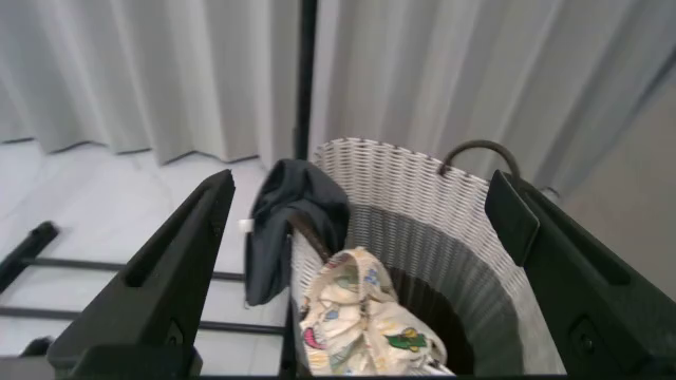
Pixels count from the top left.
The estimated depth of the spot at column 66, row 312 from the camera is 30.0 inches.
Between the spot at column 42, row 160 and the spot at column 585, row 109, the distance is 75.3 inches.
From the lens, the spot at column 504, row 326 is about 21.0 inches away.
